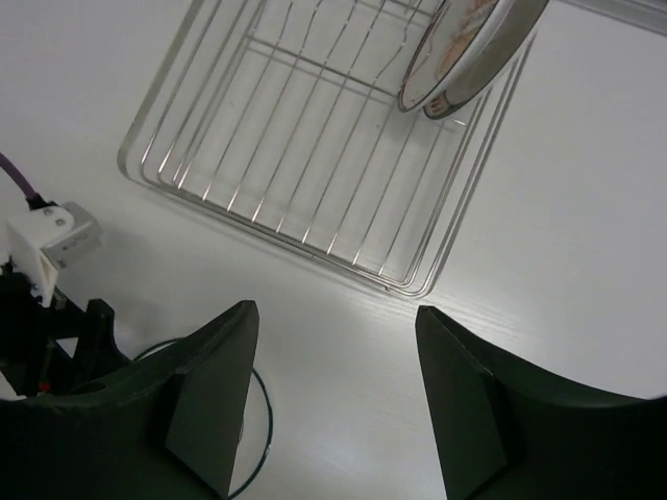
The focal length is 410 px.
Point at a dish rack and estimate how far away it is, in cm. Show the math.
Position in the image: (269, 125)
Endpoints: (172, 43), (479, 174)
Size in the image = √((479 - 172)² + (174 - 43)²) = 334 px
True size ≈ 39.8 cm
Distance = focal length × true size / size in the image = 410 × 39.8 / 334 = 48.9 cm
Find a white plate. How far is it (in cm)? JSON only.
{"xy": [464, 25], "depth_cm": 37.4}
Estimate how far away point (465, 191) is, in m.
0.469
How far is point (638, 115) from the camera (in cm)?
48.0
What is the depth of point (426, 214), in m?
0.467
